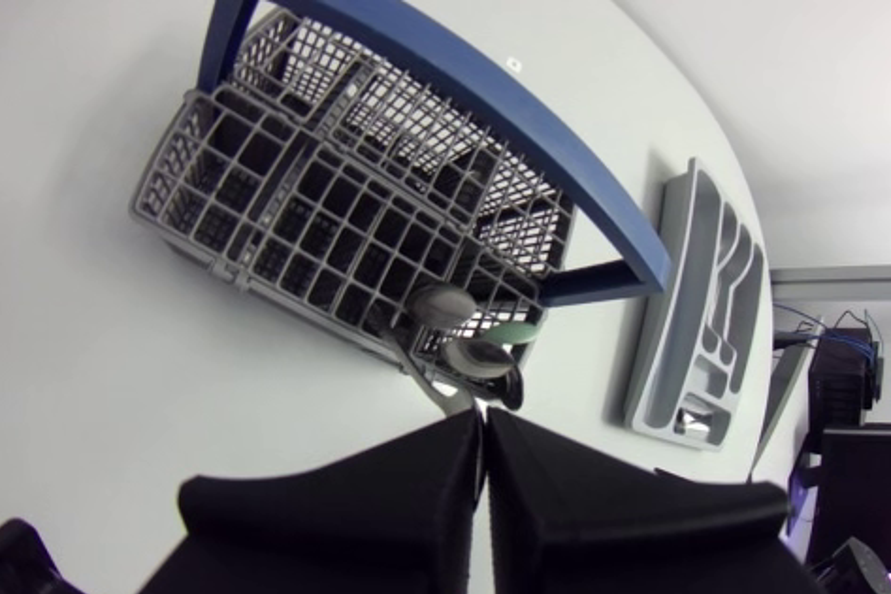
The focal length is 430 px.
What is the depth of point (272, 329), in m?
0.27
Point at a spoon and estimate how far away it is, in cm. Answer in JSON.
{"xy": [441, 306], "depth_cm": 21.5}
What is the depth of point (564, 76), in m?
0.44
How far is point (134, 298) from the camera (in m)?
0.22
